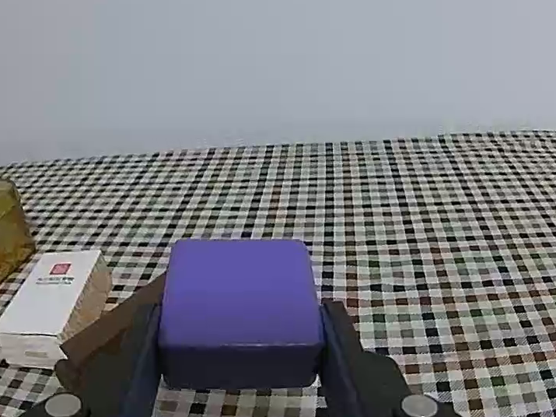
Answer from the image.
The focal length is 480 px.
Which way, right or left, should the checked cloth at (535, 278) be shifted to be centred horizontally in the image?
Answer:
Left
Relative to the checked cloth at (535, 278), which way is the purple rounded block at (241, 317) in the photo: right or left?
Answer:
Left
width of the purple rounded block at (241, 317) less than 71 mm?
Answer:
Yes
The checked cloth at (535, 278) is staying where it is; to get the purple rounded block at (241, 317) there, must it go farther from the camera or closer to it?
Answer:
Farther
